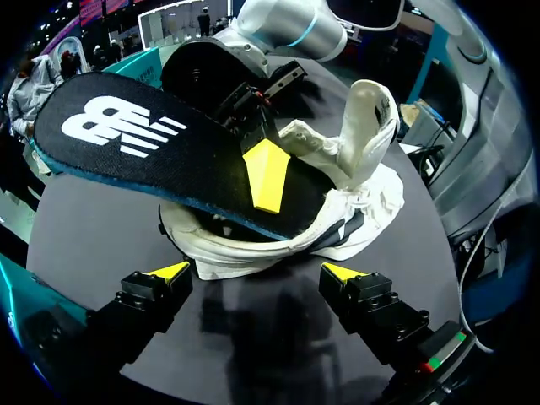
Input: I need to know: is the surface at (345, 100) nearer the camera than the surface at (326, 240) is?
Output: No.
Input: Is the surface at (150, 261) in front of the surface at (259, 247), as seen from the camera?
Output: No.
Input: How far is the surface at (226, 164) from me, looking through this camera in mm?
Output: 97
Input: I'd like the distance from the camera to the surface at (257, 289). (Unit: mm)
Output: 170
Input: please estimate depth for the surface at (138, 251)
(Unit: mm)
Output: 176
